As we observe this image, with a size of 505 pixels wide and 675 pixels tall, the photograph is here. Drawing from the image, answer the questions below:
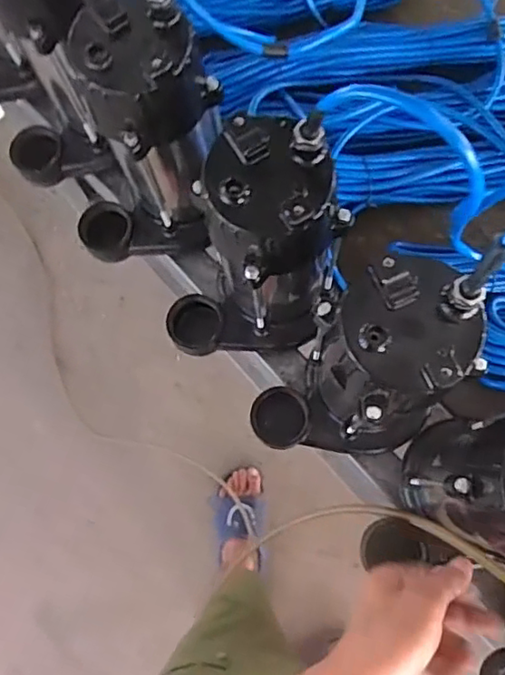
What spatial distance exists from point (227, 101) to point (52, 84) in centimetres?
17.0

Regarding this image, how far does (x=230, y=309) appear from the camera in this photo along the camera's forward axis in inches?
22.04

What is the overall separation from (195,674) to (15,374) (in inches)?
41.89

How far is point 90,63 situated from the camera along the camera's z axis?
0.401 meters

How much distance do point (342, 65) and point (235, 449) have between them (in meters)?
0.968

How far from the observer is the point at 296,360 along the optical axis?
572 millimetres

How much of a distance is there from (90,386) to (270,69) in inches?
40.92

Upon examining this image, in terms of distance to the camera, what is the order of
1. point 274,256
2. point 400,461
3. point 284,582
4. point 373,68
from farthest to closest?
1. point 284,582
2. point 373,68
3. point 400,461
4. point 274,256

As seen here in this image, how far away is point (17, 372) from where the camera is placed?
1.464 metres

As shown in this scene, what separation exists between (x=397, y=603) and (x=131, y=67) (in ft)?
1.337

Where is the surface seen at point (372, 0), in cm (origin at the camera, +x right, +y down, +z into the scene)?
(13.7, -38.4, 66.8)

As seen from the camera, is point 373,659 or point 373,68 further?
point 373,68

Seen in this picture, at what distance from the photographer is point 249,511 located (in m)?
1.234

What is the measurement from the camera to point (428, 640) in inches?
13.90

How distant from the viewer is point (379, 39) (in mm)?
614

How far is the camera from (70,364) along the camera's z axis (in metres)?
1.471

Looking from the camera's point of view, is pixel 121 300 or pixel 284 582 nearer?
pixel 284 582

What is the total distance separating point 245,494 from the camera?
1.305 meters

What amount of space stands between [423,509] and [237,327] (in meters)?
0.233

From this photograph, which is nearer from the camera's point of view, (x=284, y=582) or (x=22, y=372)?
(x=284, y=582)

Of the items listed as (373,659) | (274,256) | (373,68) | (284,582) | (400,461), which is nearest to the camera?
(373,659)

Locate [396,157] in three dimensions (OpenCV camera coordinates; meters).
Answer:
(0.142, -0.178, 0.577)

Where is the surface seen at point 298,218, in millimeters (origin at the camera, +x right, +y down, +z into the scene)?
(28, -72, 354)
